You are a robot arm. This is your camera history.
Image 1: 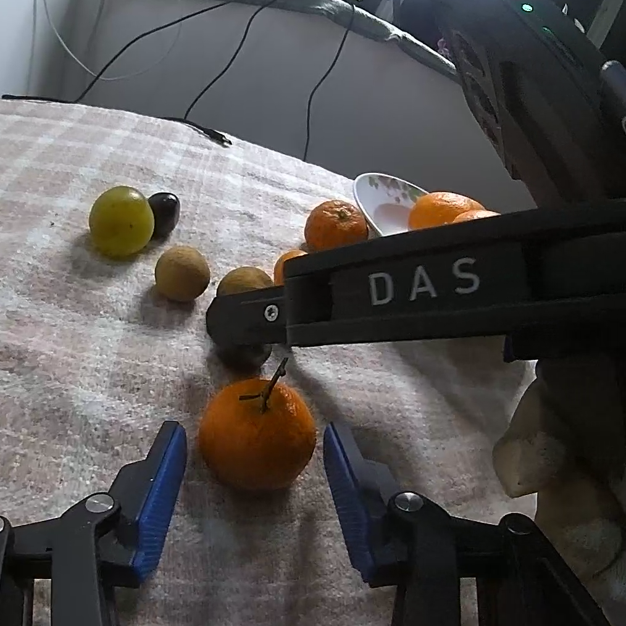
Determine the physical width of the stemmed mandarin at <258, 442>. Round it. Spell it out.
Four centimetres.

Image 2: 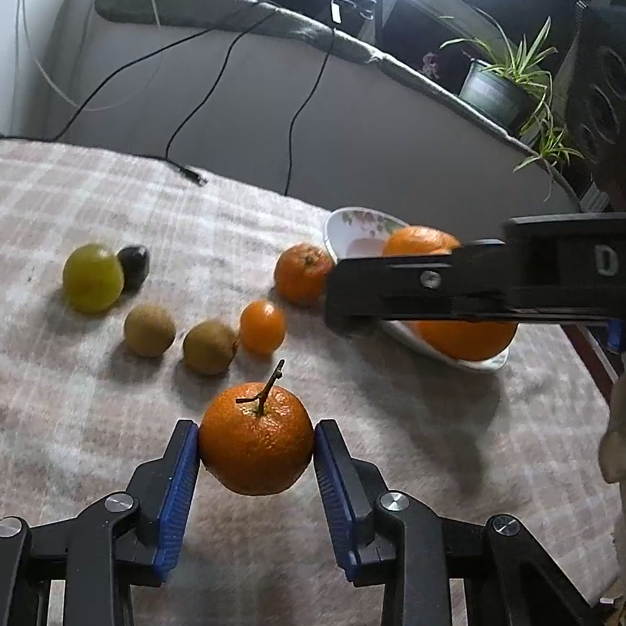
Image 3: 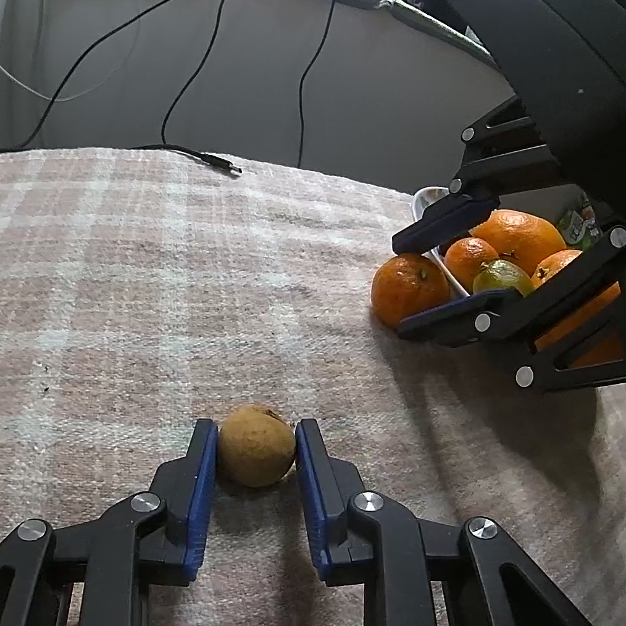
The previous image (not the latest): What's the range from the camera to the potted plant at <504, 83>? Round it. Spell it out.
Fifty-one centimetres.

